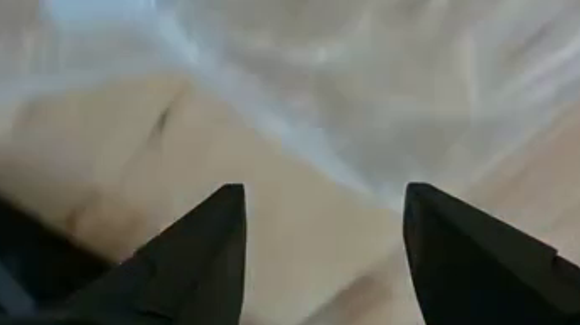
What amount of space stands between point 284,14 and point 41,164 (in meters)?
0.161

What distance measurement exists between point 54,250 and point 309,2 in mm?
206

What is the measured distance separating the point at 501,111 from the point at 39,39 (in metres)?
0.237

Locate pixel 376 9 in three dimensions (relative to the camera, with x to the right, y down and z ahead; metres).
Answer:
(0.041, -0.073, 0.256)

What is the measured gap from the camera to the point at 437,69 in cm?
27.3

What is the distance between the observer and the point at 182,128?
29.1cm

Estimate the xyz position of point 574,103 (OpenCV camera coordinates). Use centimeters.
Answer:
(14.5, -3.1, 28.5)

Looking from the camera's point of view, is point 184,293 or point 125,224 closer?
point 184,293

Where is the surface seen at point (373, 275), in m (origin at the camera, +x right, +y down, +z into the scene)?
(0.050, 0.068, 0.342)

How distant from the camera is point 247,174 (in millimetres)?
304

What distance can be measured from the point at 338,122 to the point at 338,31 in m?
0.049

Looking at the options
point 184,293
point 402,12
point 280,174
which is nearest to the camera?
point 184,293

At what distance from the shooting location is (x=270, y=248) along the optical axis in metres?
0.329

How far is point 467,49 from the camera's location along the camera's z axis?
268mm

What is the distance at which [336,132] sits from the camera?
0.950 feet

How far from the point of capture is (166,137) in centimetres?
29.3

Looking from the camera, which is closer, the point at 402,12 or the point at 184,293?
the point at 184,293

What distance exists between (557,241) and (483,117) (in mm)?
101

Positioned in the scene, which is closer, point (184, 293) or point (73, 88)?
point (184, 293)

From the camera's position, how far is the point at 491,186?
310mm

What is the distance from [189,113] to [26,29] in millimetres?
91

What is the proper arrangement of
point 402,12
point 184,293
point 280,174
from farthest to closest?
point 280,174, point 402,12, point 184,293

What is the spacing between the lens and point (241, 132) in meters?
0.290
